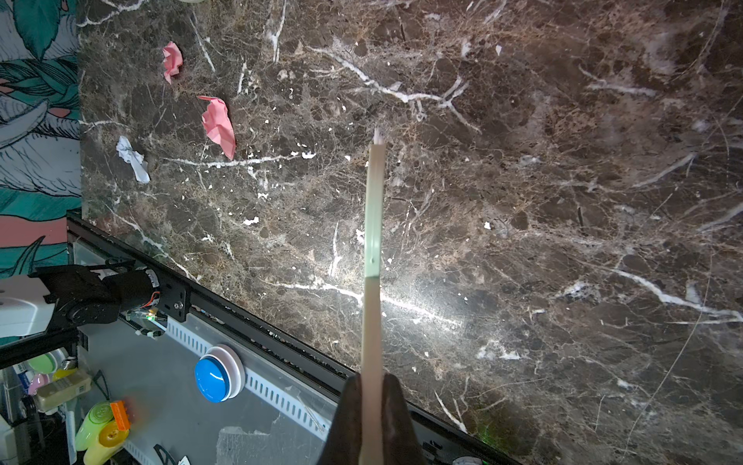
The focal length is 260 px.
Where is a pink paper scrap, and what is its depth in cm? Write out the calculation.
Position in the image: (174, 59)
Opposite edges: (171, 41), (174, 74)
Apparent span = √((174 - 171)² + (74 - 41)²) = 33 px
Physical span ≈ 4.9 cm
Distance = focal length · physical span / apparent span = 260 · 4.9 / 33 = 38.6 cm
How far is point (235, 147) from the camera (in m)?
0.38
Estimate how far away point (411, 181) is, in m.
0.30
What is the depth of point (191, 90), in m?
0.40
